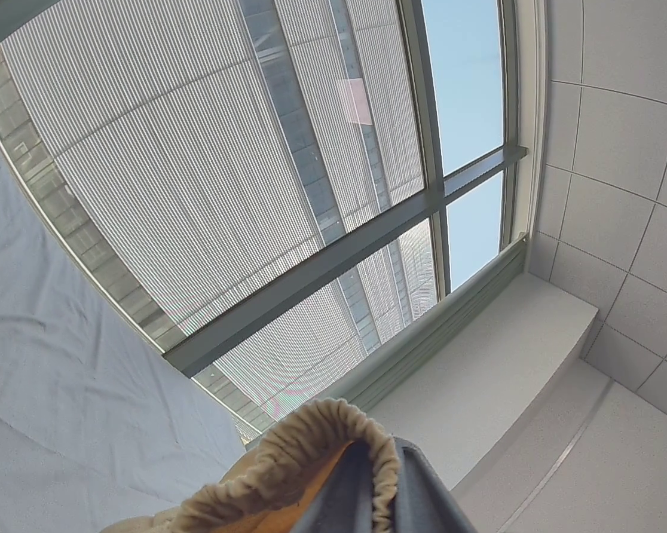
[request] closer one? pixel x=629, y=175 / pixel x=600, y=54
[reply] Pixel x=600, y=54
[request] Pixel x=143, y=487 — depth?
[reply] 1.7 feet
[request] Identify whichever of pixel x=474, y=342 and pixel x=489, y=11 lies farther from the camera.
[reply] Pixel x=474, y=342
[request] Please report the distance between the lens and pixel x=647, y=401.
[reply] 5.8 feet
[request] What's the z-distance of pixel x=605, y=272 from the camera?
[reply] 5.8 feet
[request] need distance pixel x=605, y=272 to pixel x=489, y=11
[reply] 6.5 feet
